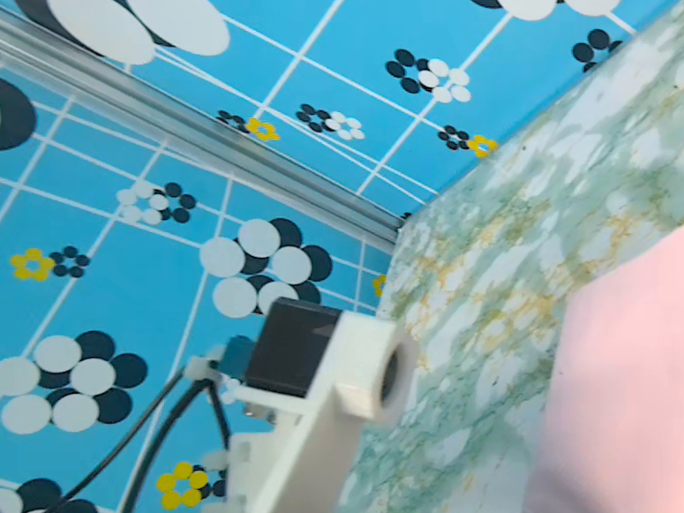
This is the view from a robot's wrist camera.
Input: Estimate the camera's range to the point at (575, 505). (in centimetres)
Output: It's roughly 19.7 centimetres from the lens.
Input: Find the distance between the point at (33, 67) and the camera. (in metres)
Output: I'd estimate 0.811 metres.
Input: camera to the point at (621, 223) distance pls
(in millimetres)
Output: Roughly 358 millimetres.
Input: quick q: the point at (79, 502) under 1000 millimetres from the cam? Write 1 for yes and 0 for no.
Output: 1
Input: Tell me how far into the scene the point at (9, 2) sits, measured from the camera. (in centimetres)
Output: It's 78.5 centimetres away.
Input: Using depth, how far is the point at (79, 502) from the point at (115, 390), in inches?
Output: Around 4.2 inches, point to point.
